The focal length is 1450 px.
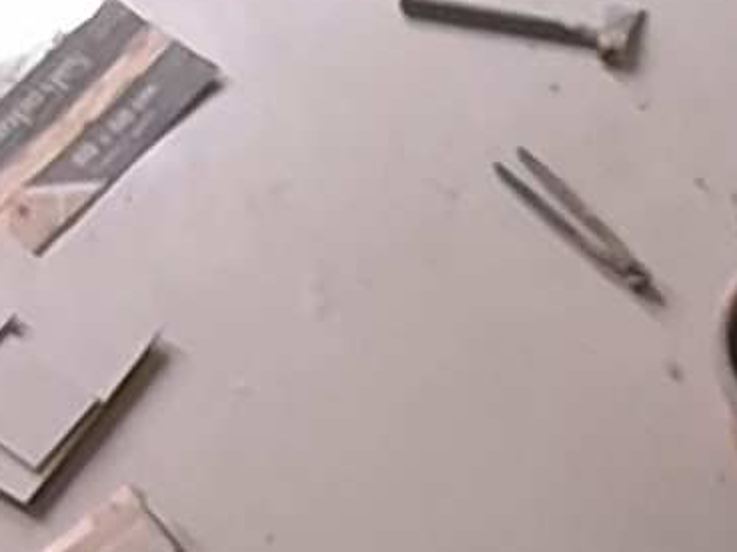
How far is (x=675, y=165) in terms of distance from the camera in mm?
1658

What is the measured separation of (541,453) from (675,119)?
0.462m

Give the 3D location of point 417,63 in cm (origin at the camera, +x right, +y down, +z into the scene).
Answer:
(5.8, -25.1, 174.3)

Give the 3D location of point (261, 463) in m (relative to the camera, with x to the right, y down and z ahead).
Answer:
(-0.110, 0.192, 1.475)

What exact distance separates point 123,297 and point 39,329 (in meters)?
0.095

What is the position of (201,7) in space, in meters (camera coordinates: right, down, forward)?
(-0.204, -0.327, 1.796)

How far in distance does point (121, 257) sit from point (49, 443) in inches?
9.29

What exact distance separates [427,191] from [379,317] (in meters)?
0.171

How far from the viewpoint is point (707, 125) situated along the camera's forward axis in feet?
5.513

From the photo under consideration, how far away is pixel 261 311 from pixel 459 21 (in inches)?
18.12

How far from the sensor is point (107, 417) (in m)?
1.487

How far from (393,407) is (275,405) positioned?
0.408 ft

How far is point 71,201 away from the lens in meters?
1.634

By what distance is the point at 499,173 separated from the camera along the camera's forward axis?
1.656 meters

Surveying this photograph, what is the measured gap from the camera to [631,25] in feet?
5.760

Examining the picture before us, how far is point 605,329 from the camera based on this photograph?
1.540 m

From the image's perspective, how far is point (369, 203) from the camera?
5.388ft

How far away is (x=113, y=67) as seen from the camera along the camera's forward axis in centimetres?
172.7
